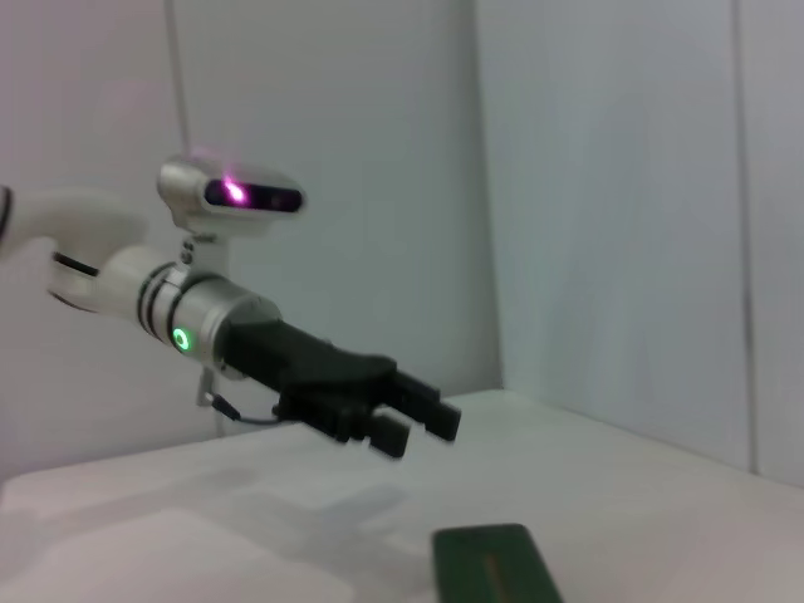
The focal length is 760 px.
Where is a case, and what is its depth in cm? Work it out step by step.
Pixel: (496, 572)
Opposite edges: (434, 563), (544, 563)
Apparent span = 544 - 434 = 110 px
Physical span ≈ 7.0 cm
Depth = focal length × physical span / apparent span = 760 × 7.0 / 110 = 48.4 cm
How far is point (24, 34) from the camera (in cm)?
70.5
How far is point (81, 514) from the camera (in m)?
0.634
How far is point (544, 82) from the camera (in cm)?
83.4
